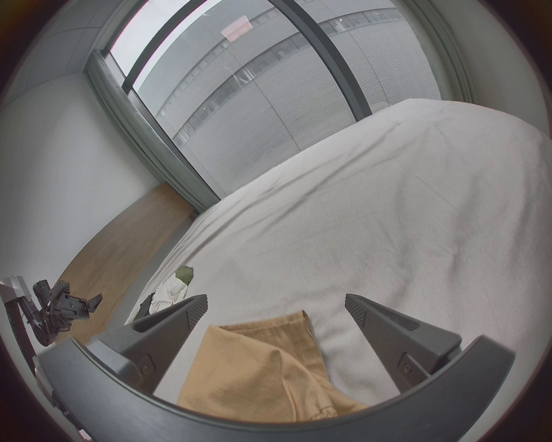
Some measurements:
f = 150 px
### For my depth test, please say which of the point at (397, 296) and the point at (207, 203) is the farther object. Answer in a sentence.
Between the point at (397, 296) and the point at (207, 203), the greater distance from the camera belongs to the point at (207, 203).

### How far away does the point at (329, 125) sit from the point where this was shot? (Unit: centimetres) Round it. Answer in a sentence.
In this image, the depth of the point at (329, 125) is roughly 93 centimetres.

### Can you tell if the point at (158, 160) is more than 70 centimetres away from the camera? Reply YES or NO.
YES.

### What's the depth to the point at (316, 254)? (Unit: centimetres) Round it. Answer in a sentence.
The camera's distance to the point at (316, 254) comes out to 23 centimetres.

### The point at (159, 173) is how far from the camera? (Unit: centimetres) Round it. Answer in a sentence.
From the lens, the point at (159, 173) is about 110 centimetres away.

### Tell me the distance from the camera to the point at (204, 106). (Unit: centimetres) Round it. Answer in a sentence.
From the viewpoint of this photo, the point at (204, 106) is 93 centimetres away.

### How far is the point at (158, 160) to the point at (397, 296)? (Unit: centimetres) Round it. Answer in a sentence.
Measured in 3D, the distance from the point at (158, 160) to the point at (397, 296) is 158 centimetres.

